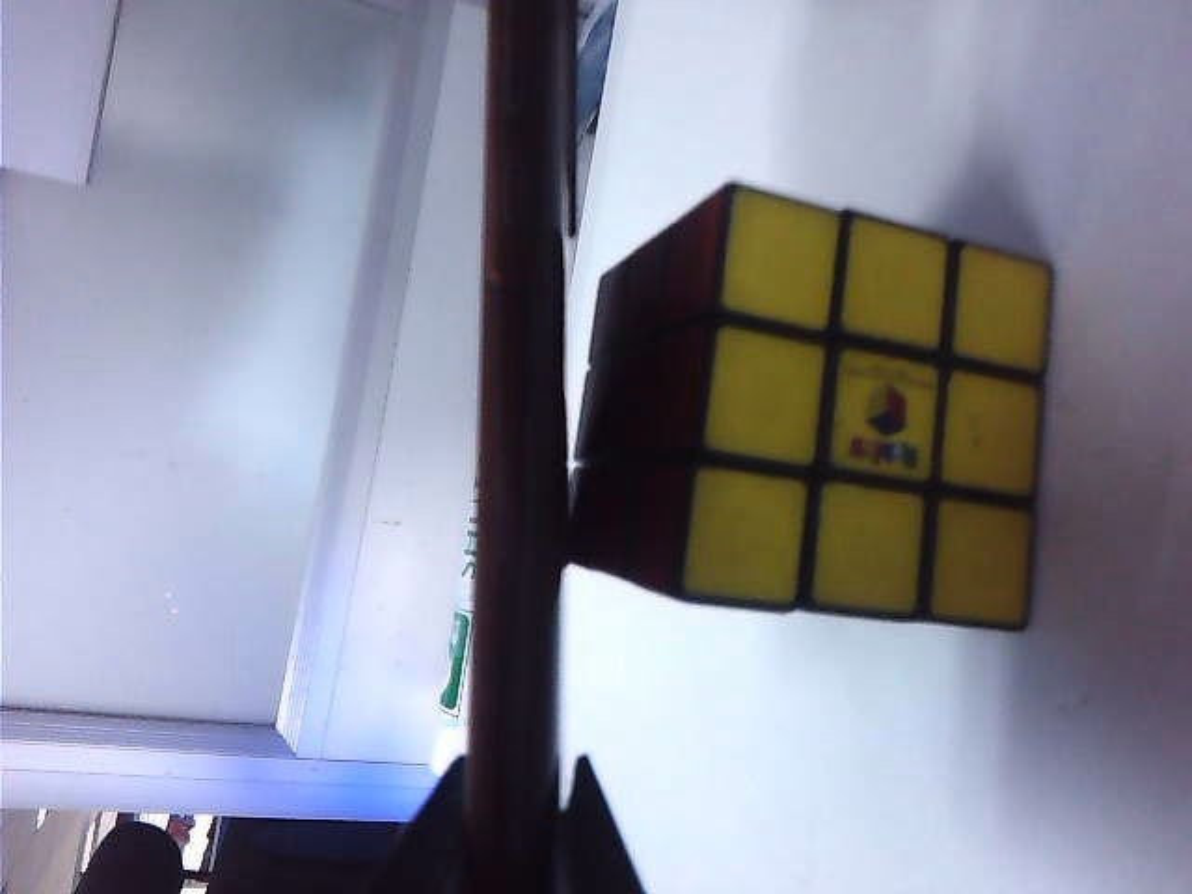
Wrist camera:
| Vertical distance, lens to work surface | 4 inches |
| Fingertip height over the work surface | 3 inches |
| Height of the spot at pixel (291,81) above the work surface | 7 inches |
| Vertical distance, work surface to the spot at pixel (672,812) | 0 inches |
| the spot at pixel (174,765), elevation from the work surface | 7 inches |
